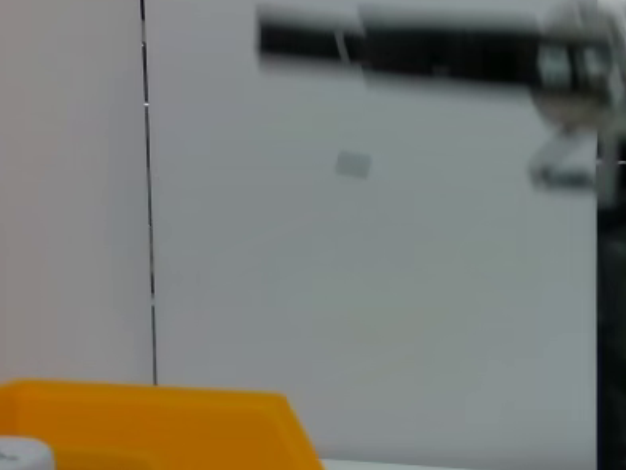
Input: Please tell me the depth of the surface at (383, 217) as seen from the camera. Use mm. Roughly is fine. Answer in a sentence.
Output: Measured from the camera, the surface at (383, 217) is 835 mm away.
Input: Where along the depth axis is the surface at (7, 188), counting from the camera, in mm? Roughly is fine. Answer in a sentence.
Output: The surface at (7, 188) appears at a camera distance of 708 mm.
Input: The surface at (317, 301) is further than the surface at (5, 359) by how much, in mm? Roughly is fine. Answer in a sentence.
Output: Seen from the camera, the surface at (317, 301) lies further off than the surface at (5, 359) by about 150 mm.
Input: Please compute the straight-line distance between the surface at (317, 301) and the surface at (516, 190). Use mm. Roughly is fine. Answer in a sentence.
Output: Taking depth into account, the surface at (317, 301) and the surface at (516, 190) are 195 mm apart.
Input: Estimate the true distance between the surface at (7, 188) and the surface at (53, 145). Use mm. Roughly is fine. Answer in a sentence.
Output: The actual distance between the surface at (7, 188) and the surface at (53, 145) is close to 67 mm.
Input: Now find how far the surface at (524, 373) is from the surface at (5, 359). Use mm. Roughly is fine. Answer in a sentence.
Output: The vector from the surface at (5, 359) to the surface at (524, 373) has a length of 415 mm.
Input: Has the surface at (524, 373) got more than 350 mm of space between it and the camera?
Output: Yep.
